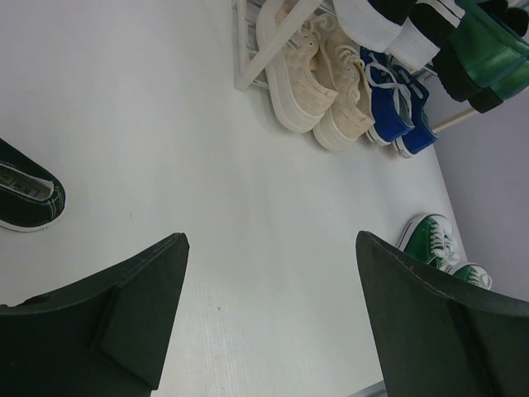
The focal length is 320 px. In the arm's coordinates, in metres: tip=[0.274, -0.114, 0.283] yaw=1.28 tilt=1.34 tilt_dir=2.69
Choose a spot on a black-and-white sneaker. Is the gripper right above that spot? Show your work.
Black-and-white sneaker: pixel (372, 22)
Spot straight below the gripper: (141, 298)
Gap right in the picture ≈ 0.150 m
Gap up in the picture ≈ 0.280 m
Picture right, in the arm's axes = (cos(yaw), sin(yaw)) = (cos(1.28), sin(1.28)) = (0.287, 0.958)
Picture up, in the arm's axes = (-sin(yaw), cos(yaw)) = (-0.958, 0.287)
Move = gap right * picture right + gap up * picture up = 0.150 * (0.287, 0.958) + 0.280 * (-0.958, 0.287) = (-0.225, 0.224) m
Goal = tip + move = (0.274, -0.114) + (-0.225, 0.224) = (0.049, 0.110) m
Length of the move = sqrt((-0.225)^2 + 0.224^2) = 0.317 m
Lined up (within 0.02 m)? 0.317 >= 0.02, so no
